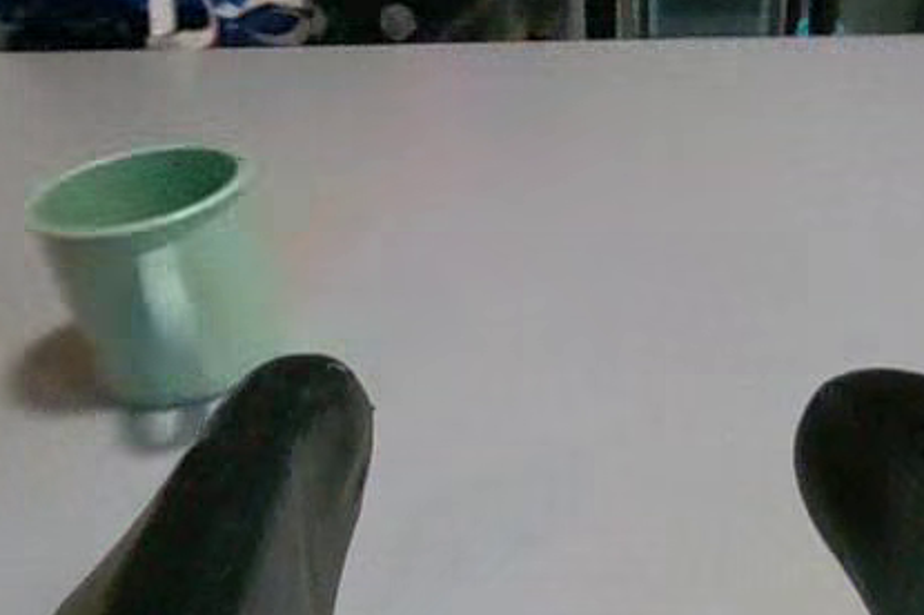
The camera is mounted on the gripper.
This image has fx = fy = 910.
Question: distance camera the mug
Answer: About 12.1 in

Question: Set the gripper width for the mug: how wide is it?
Answer: About 2.7 in

